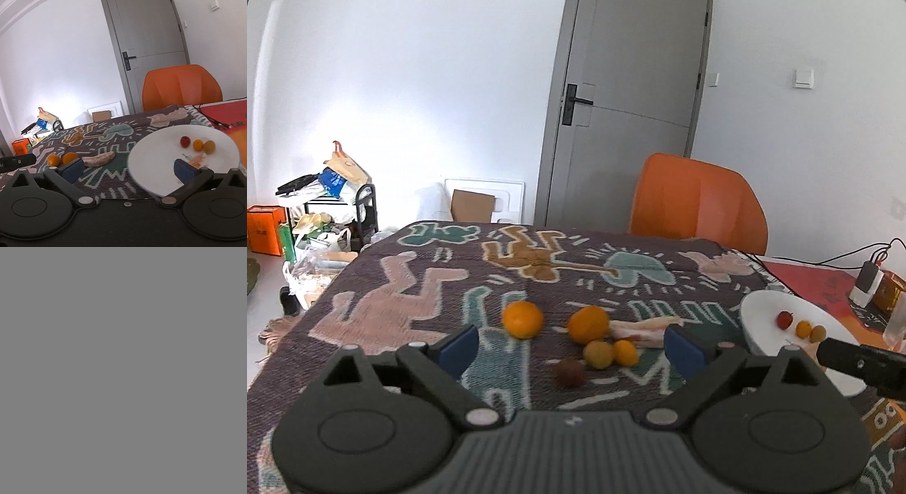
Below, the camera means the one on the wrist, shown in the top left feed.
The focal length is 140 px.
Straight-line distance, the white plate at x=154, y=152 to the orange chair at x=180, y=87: 61 cm.
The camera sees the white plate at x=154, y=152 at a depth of 29 cm.
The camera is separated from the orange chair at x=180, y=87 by 77 cm.
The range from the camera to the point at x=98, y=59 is 160 cm.
